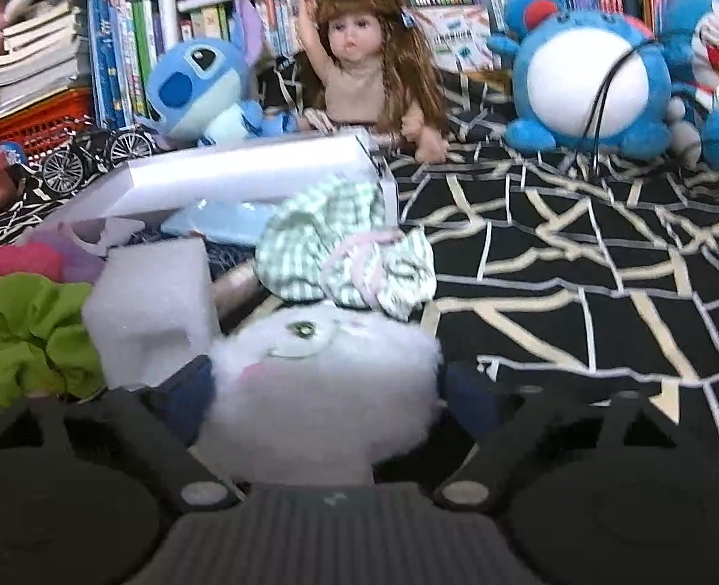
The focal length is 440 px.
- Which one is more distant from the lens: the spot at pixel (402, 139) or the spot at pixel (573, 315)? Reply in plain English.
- Of the pair the spot at pixel (402, 139) and the spot at pixel (573, 315), the one farther out is the spot at pixel (402, 139).
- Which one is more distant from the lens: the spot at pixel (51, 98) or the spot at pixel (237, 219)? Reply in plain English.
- Of the pair the spot at pixel (51, 98) and the spot at pixel (237, 219), the one farther out is the spot at pixel (51, 98).
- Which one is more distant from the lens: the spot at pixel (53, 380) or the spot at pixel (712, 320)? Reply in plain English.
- Of the pair the spot at pixel (53, 380) and the spot at pixel (712, 320), the one farther out is the spot at pixel (712, 320).
